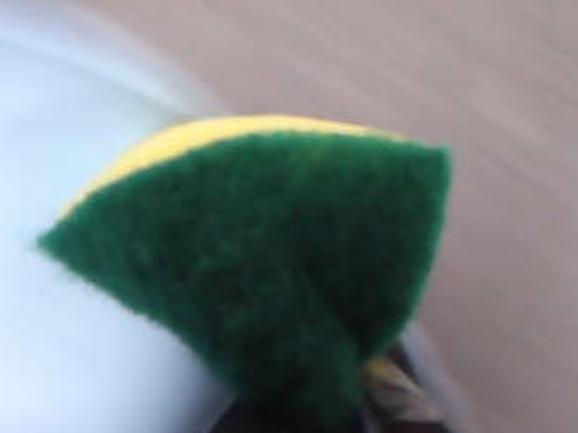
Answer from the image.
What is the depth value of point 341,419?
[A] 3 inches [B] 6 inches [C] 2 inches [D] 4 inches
[D] 4 inches
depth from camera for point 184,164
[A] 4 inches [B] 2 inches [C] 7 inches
[A] 4 inches
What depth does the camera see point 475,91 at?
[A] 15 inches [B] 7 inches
[A] 15 inches
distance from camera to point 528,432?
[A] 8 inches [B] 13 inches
[B] 13 inches
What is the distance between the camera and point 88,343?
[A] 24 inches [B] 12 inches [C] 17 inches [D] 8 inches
[B] 12 inches
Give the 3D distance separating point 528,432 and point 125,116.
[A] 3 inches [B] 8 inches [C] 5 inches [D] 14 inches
[B] 8 inches
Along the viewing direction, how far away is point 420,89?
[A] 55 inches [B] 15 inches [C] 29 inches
[B] 15 inches
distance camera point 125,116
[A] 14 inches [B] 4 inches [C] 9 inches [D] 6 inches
[A] 14 inches
